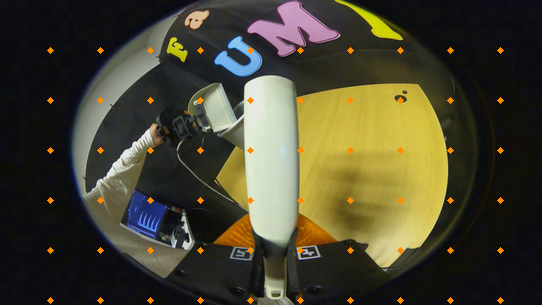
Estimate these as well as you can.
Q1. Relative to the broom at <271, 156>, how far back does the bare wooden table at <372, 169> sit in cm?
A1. Looks like 21.6 centimetres.

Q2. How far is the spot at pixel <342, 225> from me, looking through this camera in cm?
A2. Close to 27.1 centimetres.

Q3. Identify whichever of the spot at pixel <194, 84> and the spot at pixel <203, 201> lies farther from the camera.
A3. The farther one is the spot at pixel <203, 201>.

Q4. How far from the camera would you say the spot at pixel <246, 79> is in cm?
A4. 76.8 centimetres or so.

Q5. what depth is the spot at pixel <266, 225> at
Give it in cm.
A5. Close to 8.7 centimetres.

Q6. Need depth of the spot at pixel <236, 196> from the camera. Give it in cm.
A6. 66.2 centimetres, roughly.

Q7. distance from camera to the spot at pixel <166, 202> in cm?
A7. Roughly 105.0 centimetres from the viewpoint.

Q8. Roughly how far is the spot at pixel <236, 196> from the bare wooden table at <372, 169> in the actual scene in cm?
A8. Best guess: 62.2 centimetres.

